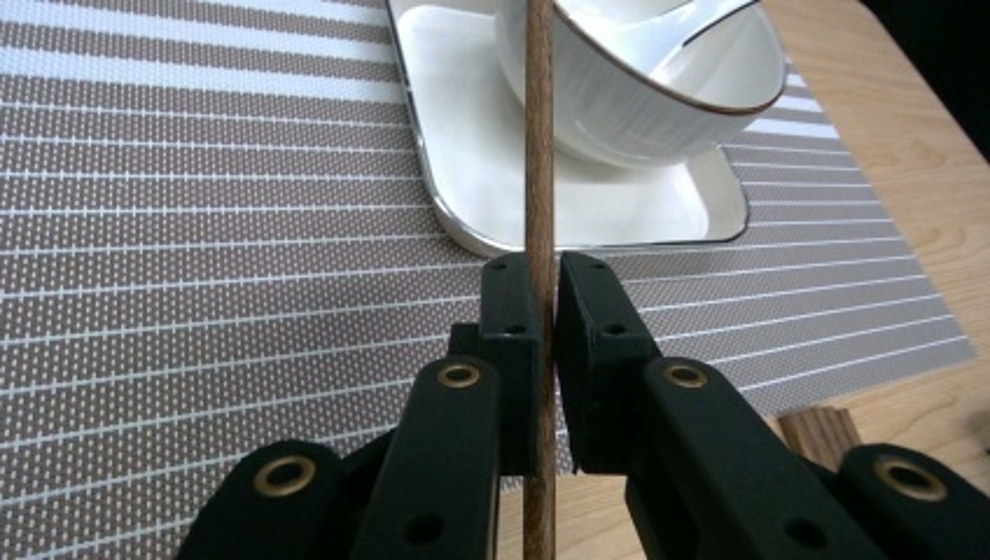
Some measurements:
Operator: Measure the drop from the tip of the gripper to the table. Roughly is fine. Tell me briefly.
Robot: The tool tip's height over the table is 6 cm.
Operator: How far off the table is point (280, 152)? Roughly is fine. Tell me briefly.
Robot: Relative to the table, the height of point (280, 152) is 0 cm.
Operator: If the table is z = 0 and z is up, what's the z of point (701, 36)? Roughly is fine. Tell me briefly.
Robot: Point (701, 36) is 5 cm above the table.
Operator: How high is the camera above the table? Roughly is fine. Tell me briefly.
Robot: The lens's height over the table is 15 cm.
